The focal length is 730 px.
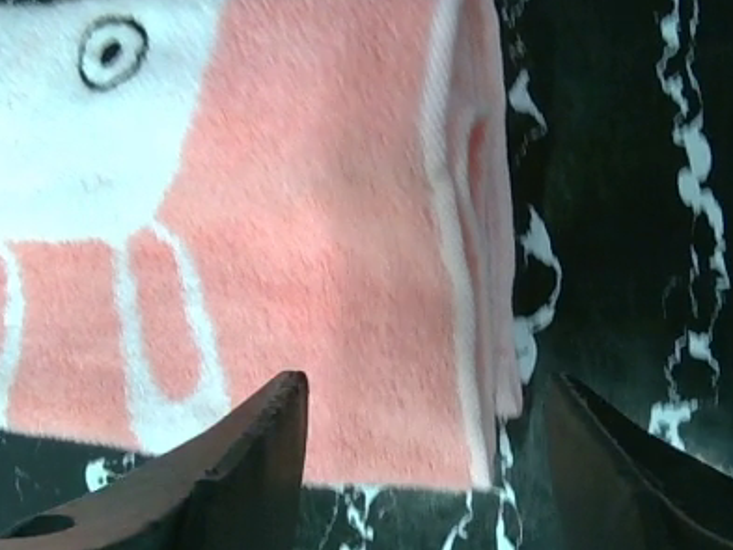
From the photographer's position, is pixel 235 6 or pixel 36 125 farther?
pixel 36 125

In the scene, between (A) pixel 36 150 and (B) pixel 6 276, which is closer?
(A) pixel 36 150

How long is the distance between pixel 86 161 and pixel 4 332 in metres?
0.072

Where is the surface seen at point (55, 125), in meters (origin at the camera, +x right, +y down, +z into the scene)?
(-0.078, -0.037, 0.192)

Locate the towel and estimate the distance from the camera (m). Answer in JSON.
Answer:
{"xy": [258, 233], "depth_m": 0.175}

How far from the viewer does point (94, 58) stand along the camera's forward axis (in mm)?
186

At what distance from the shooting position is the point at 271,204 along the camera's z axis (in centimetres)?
16.9

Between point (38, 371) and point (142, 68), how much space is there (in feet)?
0.326

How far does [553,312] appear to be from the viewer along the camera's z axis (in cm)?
17.8

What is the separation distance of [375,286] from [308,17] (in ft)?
0.197

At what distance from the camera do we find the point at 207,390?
0.197 m

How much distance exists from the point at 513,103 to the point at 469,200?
3.0 cm

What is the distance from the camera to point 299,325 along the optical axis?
0.589ft

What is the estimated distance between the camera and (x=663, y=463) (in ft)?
0.303

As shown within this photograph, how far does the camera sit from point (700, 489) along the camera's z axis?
0.272 ft

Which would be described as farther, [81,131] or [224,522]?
[81,131]

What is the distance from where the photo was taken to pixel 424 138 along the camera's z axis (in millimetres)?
151

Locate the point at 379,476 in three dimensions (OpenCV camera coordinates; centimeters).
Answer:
(0.3, 5.1, 18.4)
